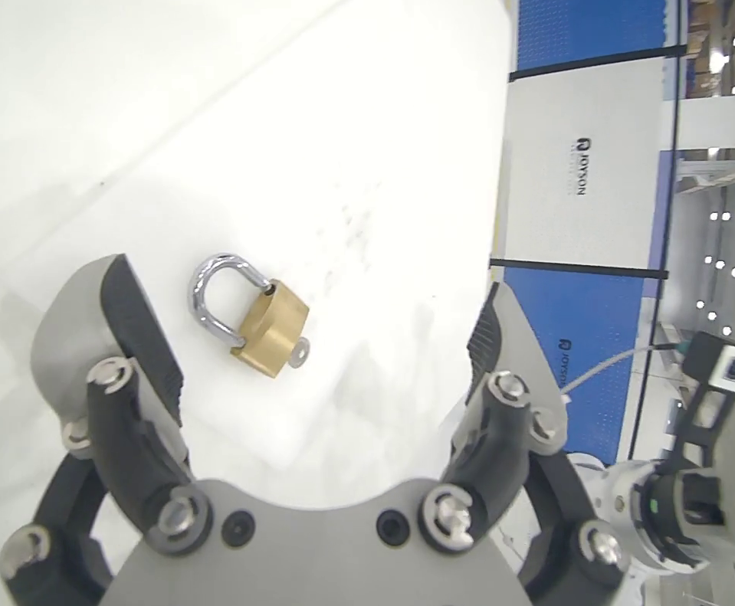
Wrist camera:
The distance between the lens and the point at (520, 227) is 289 centimeters.
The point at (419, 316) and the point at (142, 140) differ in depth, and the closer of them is the point at (142, 140).
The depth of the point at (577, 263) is 271 centimeters.
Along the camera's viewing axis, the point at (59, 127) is 10 centimeters out.
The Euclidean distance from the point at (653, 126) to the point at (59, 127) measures 309 centimeters.
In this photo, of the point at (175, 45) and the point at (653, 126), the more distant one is the point at (653, 126).
